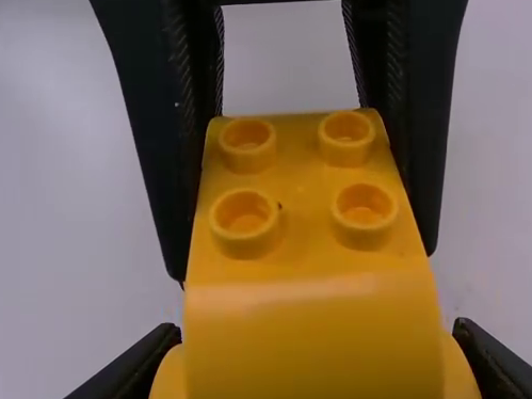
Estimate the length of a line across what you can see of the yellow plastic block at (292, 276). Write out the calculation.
True span ≈ 3.4 cm
Endpoints: (187, 278), (431, 274)
Span in the image = √((431 − 187)² + (278 − 274)²) = 244 px
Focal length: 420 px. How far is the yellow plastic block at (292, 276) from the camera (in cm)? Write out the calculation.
Depth = focal length × true span / span in the image = 420 × 3.4 / 244 = 5.9 cm
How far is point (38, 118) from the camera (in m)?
0.178
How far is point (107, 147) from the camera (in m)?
0.164
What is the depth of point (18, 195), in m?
0.147
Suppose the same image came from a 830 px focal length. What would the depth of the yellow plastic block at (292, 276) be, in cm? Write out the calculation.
Depth = focal length × true span / span in the image = 830 × 3.4 / 244 = 11.6 cm
